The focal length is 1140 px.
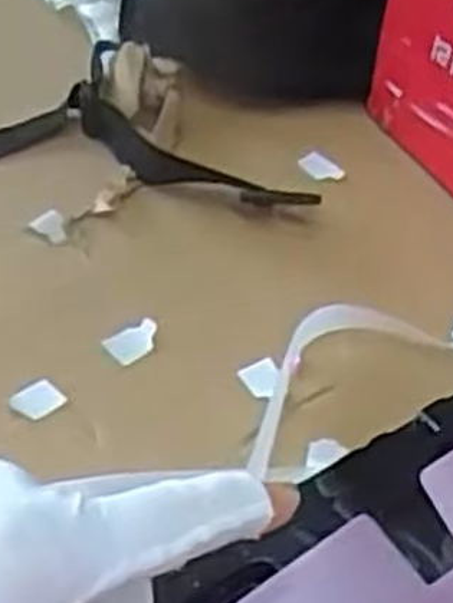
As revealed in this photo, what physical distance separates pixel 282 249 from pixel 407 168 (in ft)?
0.305

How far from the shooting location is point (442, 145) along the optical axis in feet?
1.985

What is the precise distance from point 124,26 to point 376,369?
285mm

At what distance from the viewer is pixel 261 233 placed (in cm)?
59.4

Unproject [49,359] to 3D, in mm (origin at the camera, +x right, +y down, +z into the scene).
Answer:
(-80, 27, 533)

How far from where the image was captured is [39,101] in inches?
26.05

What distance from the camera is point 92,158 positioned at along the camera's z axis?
62.3cm

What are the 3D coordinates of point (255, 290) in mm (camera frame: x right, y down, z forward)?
(15, -5, 567)

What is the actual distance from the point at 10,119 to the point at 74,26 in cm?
9.6

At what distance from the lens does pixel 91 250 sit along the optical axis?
58.1 centimetres

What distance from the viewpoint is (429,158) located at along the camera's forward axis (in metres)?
0.617

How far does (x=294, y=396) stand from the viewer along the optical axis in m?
0.520

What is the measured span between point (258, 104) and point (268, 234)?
11.2 cm

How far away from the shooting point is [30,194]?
0.604 metres

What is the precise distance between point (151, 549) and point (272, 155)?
395mm

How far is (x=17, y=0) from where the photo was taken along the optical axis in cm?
71.7

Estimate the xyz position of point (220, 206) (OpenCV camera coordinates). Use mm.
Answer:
(-3, -50, 601)
